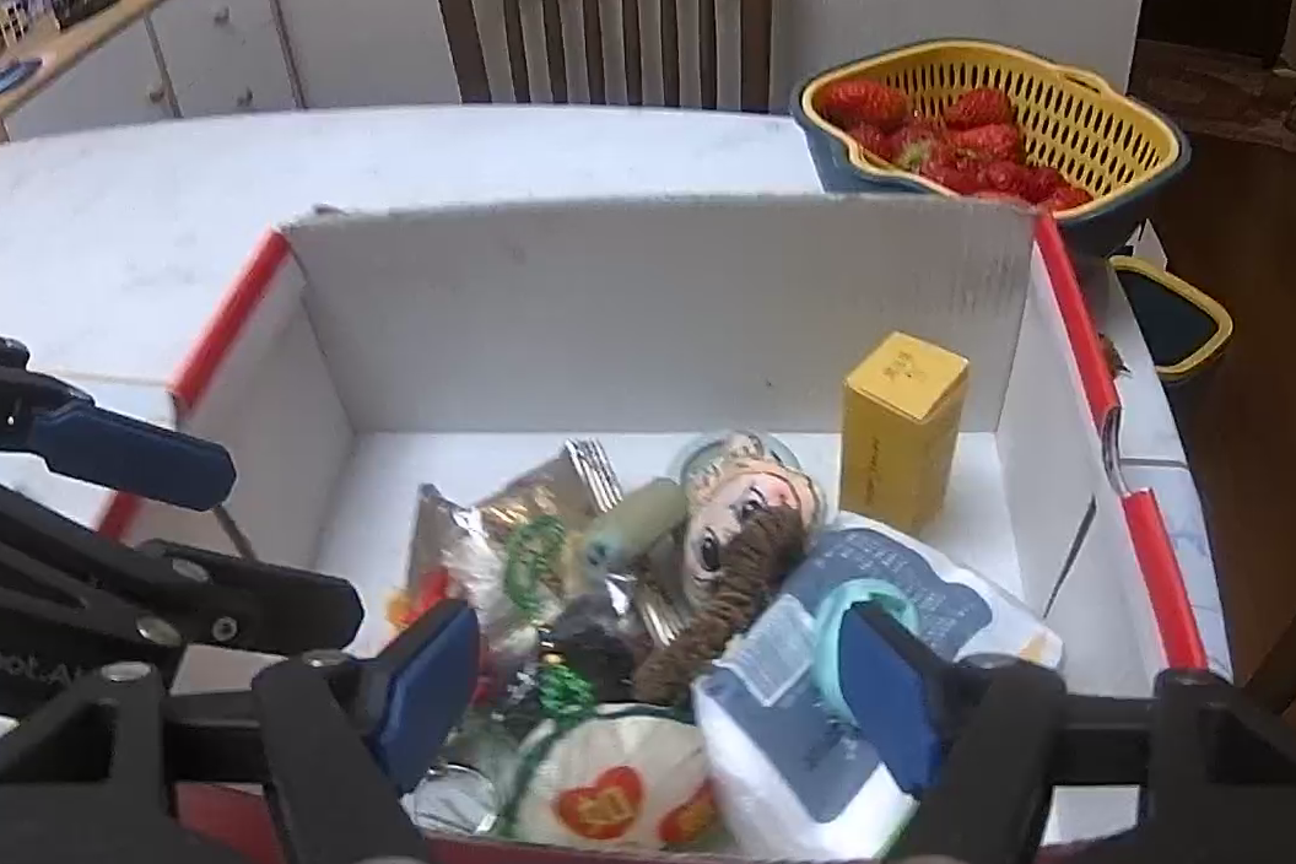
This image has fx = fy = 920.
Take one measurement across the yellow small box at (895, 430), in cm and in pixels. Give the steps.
Physical span ≈ 3.8 cm
Edges: (843, 421), (954, 441)
Span in the image = √((954 - 843)² + (441 - 421)²) = 113 px
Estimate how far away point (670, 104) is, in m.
1.240
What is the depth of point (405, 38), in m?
1.290
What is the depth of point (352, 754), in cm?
7.4
